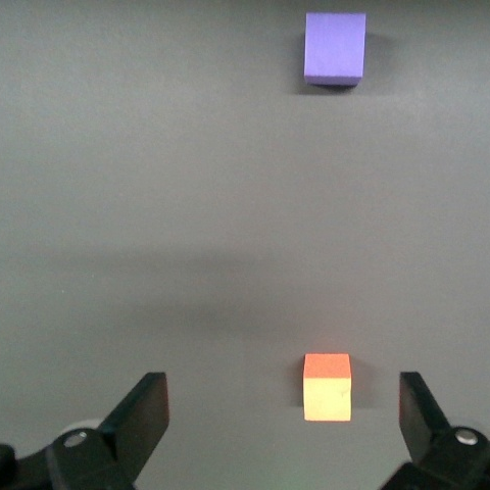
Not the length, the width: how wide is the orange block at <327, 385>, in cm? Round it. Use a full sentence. The real-world width of the orange block at <327, 385> is close to 6 cm.
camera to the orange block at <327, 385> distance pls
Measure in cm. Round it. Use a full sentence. The orange block at <327, 385> has a depth from the camera of 50 cm.
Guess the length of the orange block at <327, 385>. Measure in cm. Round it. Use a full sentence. The real-world length of the orange block at <327, 385> comes to approximately 9 cm.
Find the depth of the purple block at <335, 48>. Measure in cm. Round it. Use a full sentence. From the viewpoint of this photo, the purple block at <335, 48> is 40 cm away.
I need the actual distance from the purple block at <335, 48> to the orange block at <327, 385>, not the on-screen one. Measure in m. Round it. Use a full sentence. The actual distance between the purple block at <335, 48> and the orange block at <327, 385> is close to 0.39 m.
